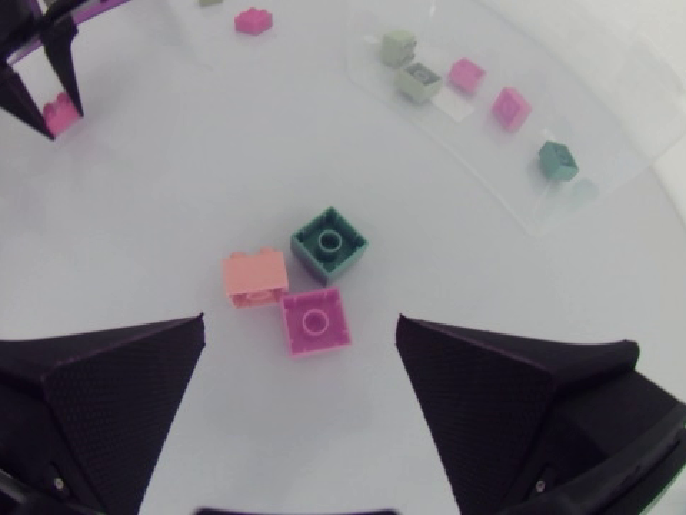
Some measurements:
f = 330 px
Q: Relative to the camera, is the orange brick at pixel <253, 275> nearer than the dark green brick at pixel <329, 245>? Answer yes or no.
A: yes
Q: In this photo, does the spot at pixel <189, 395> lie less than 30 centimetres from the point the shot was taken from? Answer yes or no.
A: yes
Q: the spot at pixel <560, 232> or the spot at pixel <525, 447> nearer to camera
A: spot at pixel <525, 447>
